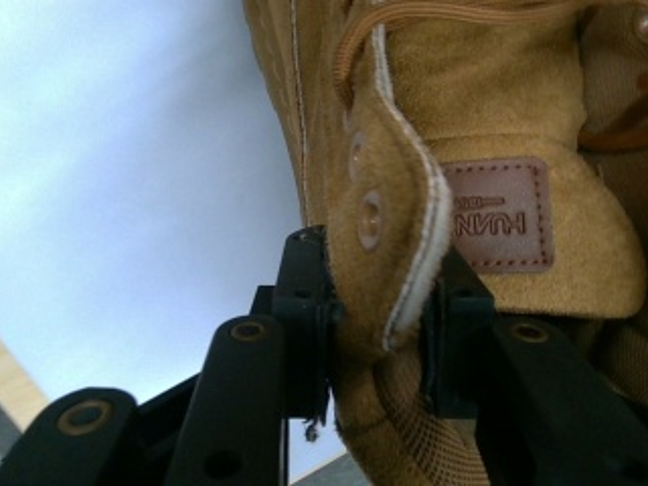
Is distance camera to the small brown leather label @ (x=499, y=215) smaller than 20 cm? Answer yes or no.
yes
Estimate depth: the spot at (x=150, y=136). (in centimetres) Just the number.
20.4
What depth does the camera see the spot at (x=96, y=82) at? (in centimetres) Just the number.
19.7
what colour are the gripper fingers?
black
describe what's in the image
A gripper is holding the edge of a tan suede item, possibly a shoe, over a pale surface.
What distance separates the spot at (x=187, y=325) from the camera? (in centimetres) Just the number.
22.2
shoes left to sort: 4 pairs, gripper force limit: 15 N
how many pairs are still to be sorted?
There are 4 pairs left to sort.
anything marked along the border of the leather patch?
Yes, a line of dark stitch marks runs along its border.
